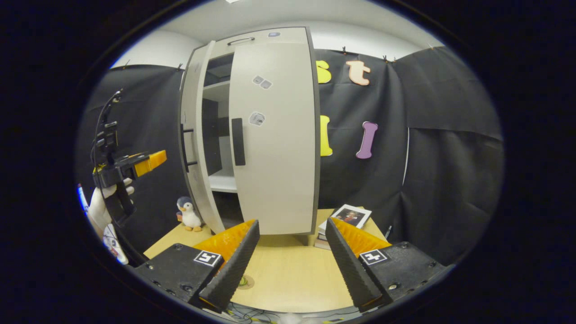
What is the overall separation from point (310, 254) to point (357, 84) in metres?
1.202

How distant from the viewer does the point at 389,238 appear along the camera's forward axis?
98.4 cm

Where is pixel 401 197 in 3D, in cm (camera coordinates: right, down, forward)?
(94.8, 30.7, 89.7)

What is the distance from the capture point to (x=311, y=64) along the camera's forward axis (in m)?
0.341

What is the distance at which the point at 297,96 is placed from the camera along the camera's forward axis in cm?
36.5

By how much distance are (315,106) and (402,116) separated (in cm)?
91.2

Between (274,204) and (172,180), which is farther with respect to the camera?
(172,180)

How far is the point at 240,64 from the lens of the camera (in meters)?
0.301

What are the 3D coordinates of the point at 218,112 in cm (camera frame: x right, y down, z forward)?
(-38.3, -32.8, 67.9)

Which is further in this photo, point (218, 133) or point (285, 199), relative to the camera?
point (218, 133)

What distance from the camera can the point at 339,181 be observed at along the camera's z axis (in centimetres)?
99.8

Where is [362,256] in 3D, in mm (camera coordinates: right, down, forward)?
(47, 65, 63)

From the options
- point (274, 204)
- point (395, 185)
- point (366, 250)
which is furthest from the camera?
point (395, 185)

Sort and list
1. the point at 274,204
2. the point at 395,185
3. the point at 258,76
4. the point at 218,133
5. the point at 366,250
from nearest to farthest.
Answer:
the point at 366,250
the point at 258,76
the point at 274,204
the point at 218,133
the point at 395,185

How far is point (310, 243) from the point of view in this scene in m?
0.574

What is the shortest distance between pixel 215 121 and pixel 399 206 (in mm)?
1528

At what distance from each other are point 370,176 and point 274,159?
86.2 cm

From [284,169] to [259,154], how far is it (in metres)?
0.088

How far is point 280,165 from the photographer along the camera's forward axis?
414mm

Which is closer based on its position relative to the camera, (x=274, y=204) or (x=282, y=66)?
(x=282, y=66)

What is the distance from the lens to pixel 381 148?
2.912ft

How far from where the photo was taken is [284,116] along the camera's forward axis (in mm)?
377

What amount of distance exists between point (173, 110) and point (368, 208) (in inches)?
74.63
